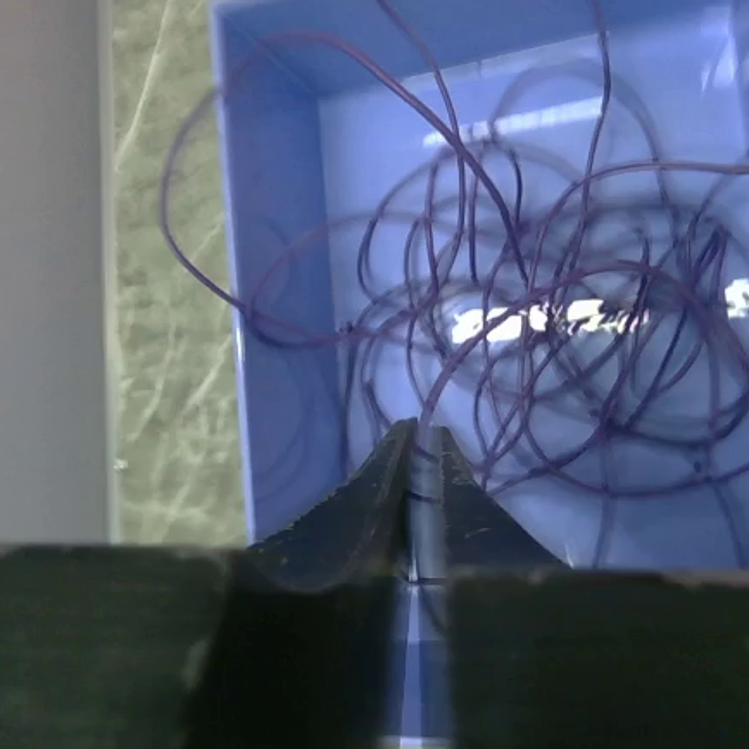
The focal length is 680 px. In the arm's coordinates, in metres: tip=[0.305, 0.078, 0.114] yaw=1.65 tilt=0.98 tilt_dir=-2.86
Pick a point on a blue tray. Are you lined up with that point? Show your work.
Blue tray: pixel (715, 37)
Going straight down, the gripper lands at: (515, 428)
Gap right in the picture ≈ 0.070 m
Gap up in the picture ≈ 0.136 m
Picture right, in the arm's axes = (cos(yaw), sin(yaw)) = (cos(1.65), sin(1.65)) = (-0.079, 0.997)
Picture up, in the arm's axes = (-sin(yaw), cos(yaw)) = (-0.997, -0.079)
Move = gap right × picture right + gap up × picture up = 0.070 × (-0.079, 0.997) + 0.136 × (-0.997, -0.079) = (-0.141, 0.059) m
Goal = tip + move = (0.305, 0.078) + (-0.141, 0.059) = (0.164, 0.137) m
Distance to move = √((-0.141)² + 0.059²) = 0.153 m
Lined up (within 0.02 m)? 0.153 ≥ 0.02, so no
